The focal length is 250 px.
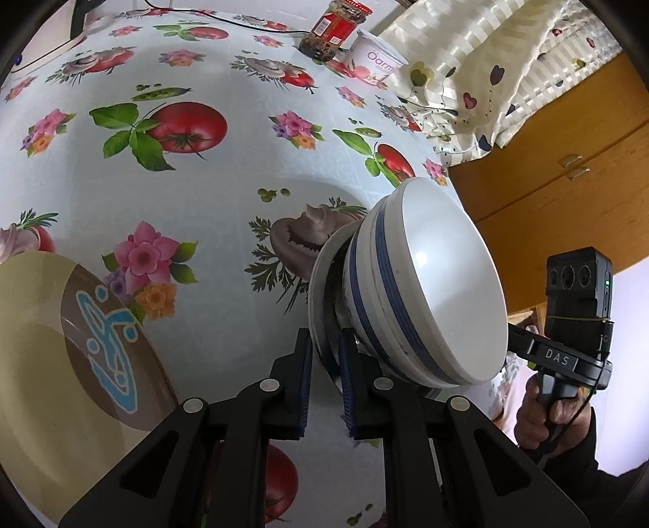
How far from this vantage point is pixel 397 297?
8.9 centimetres

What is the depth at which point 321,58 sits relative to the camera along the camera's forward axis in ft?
1.006

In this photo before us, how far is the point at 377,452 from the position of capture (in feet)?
0.487

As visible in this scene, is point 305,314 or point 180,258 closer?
point 180,258

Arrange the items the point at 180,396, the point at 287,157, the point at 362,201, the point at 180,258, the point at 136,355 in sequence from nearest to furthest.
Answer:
the point at 136,355 < the point at 180,396 < the point at 180,258 < the point at 287,157 < the point at 362,201

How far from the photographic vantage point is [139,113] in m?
0.129

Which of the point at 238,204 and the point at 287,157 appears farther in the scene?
the point at 287,157

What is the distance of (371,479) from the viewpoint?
0.138 metres

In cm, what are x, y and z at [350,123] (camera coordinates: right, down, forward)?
(3.4, -18.4, 26.7)

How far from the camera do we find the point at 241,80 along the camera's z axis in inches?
7.80

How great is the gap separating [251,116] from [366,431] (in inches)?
9.39

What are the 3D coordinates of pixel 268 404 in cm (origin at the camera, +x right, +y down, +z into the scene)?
(-1.7, 4.2, 7.1)

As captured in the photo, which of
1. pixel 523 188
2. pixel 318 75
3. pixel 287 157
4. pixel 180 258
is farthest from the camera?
pixel 523 188

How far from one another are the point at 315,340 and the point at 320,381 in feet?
0.157

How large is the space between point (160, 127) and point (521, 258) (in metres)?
1.068

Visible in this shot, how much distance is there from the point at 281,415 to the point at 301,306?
0.092 metres

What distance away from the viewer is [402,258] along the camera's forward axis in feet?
0.288

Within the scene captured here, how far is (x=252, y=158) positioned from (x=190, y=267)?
0.324 ft

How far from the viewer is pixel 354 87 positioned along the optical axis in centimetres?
32.7

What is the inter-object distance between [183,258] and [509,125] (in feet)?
3.600

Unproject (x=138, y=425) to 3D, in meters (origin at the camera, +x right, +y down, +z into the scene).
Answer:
(-0.076, 0.063, 0.067)

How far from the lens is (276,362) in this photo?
3.63 inches

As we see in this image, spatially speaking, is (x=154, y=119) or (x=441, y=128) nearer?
(x=154, y=119)
